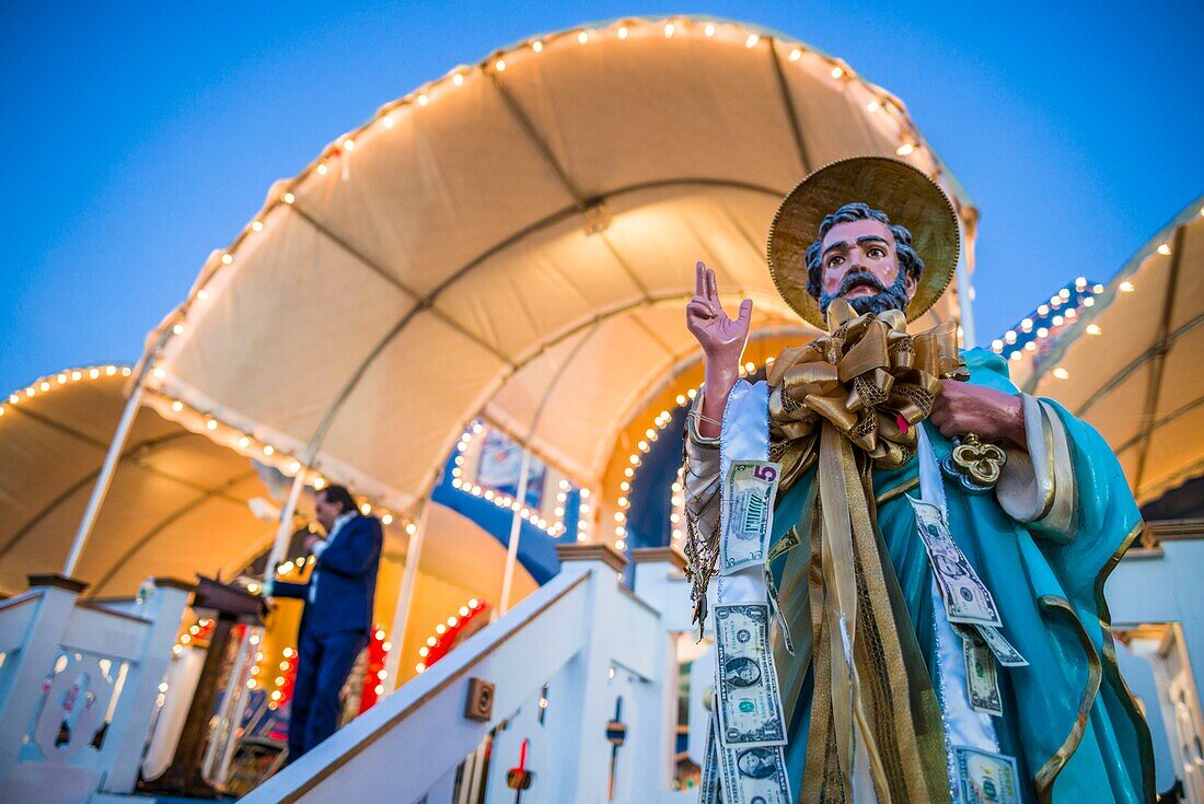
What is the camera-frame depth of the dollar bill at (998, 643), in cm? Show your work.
Edge pixels: (978, 624), (1018, 667)
Actual span parallel to the image plane ≈ 8.8 cm
Span in the image = √((1018 - 978)² + (667 - 624)²) = 59 px
Focal length ≈ 790 px
Depth = focal length × actual span / span in the image = 790 × 8.8 / 59 = 117.8 cm
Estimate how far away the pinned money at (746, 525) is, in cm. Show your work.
Edge pixels: (754, 460), (741, 570)
Actual span parallel to the image plane ≈ 19.8 cm
Span in the image = √((754 - 741)² + (570 - 460)²) = 111 px
Depth = focal length × actual span / span in the image = 790 × 19.8 / 111 = 140.9 cm
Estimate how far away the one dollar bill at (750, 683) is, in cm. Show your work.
Edge pixels: (742, 605), (754, 744)
Actual span parallel to the image plane ≈ 22.3 cm
Span in the image = √((754 - 742)² + (744 - 605)²) = 140 px
Depth = focal length × actual span / span in the image = 790 × 22.3 / 140 = 125.8 cm
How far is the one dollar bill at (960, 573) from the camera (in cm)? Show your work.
Edge pixels: (928, 501), (970, 624)
Actual span parallel to the image plane ≈ 20.5 cm
Span in the image = √((970 - 928)² + (624 - 501)²) = 130 px
Depth = focal length × actual span / span in the image = 790 × 20.5 / 130 = 124.6 cm
